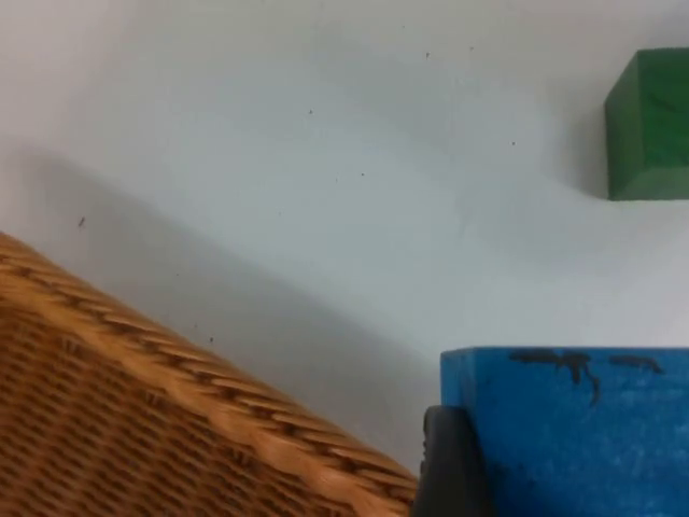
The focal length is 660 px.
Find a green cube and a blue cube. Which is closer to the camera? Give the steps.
Green cube: pixel (648, 123), depth ≈ 25.3 cm
Blue cube: pixel (571, 432), depth ≈ 10.1 cm
Comparison: 10.1 < 25.3
Closer to the camera: blue cube
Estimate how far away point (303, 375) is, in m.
0.302
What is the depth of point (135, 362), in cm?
25.9
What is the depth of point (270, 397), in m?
0.240
